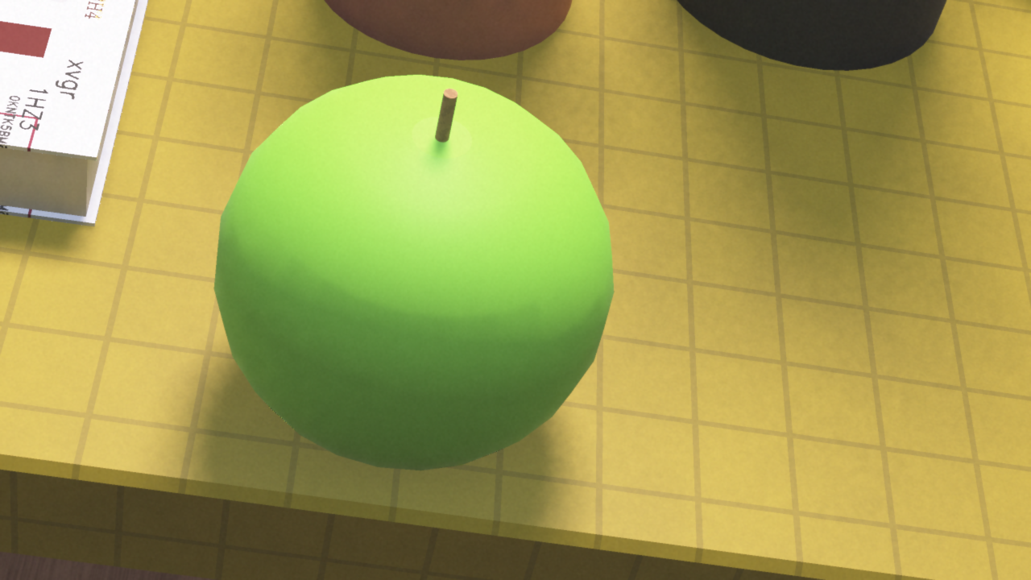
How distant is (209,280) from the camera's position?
0.398m

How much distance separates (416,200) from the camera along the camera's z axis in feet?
1.080

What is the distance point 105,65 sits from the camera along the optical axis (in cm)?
40.7

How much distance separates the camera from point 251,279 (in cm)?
33.8

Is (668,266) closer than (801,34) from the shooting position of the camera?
Yes

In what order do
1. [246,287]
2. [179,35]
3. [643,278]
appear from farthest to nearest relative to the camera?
1. [179,35]
2. [643,278]
3. [246,287]

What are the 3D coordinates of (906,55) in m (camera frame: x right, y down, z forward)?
(0.098, -0.059, 0.490)

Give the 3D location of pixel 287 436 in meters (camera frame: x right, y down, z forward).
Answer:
(-0.044, 0.028, 0.374)

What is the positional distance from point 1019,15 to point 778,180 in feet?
0.343

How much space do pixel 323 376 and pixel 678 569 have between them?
85 millimetres

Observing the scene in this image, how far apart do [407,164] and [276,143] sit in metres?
0.028

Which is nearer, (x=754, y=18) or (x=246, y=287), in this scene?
(x=246, y=287)

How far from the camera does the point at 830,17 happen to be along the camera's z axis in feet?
1.538

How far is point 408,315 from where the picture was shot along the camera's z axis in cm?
32.7

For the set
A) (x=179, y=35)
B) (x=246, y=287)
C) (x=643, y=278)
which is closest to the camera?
(x=246, y=287)

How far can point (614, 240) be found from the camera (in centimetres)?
42.7

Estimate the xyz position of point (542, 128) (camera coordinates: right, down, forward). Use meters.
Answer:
(0.005, -0.029, 0.354)

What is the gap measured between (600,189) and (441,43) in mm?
53

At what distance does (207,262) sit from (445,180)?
0.087 meters

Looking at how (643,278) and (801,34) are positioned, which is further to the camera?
(801,34)

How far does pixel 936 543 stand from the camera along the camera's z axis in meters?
0.384

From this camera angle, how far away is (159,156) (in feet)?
1.377

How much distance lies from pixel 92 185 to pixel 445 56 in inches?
3.70
